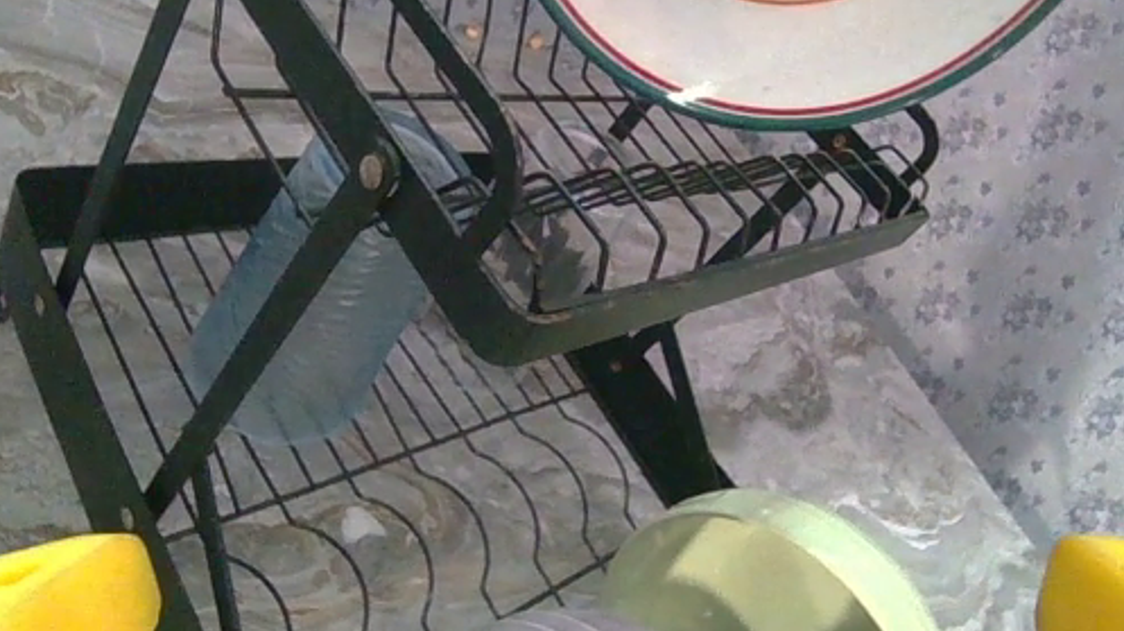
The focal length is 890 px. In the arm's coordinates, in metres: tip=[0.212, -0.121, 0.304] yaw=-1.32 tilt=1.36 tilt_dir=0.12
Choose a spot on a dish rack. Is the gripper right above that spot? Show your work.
Dish rack: at (523, 430)
Where the gripper would land: below the image
Error right in the image ≈ 0.134 m
Error up in the image ≈ 0.275 m
Image right, in the arm's axes = (cos(yaw), sin(yaw)) = (cos(-1.32), sin(-1.32)) = (0.248, -0.969)
Image up, in the arm's axes = (-sin(yaw), cos(yaw)) = (0.969, 0.248)
Move = error right · image right + error up · image up = 0.134 · (0.248, -0.969) + 0.275 · (0.969, 0.248) = (0.300, -0.062) m
Goal = tip + move = (0.212, -0.121) + (0.300, -0.062) = (0.512, -0.183) m
Distance to move = √(0.300² + (-0.062)²) = 0.306 m
Lined up (within 0.02 m)? 0.306 ≥ 0.02, so no
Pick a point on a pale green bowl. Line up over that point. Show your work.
Pale green bowl: at (790, 607)
Where the gripper would land: below the image
Error right in the image ≈ 0.207 m
Error up in the image ≈ 0.139 m
Image right, in the arm's axes = (cos(yaw), sin(yaw)) = (cos(-1.32), sin(-1.32)) = (0.248, -0.969)
Image up, in the arm's axes = (-sin(yaw), cos(yaw)) = (0.969, 0.248)
Move = error right · image right + error up · image up = 0.207 · (0.248, -0.969) + 0.139 · (0.969, 0.248) = (0.186, -0.166) m
Goal = tip + move = (0.212, -0.121) + (0.186, -0.166) = (0.398, -0.287) m
Distance to move = √(0.186² + (-0.166)²) = 0.249 m
Lined up before moving (within 0.02 m)? 0.249 ≥ 0.02, so no
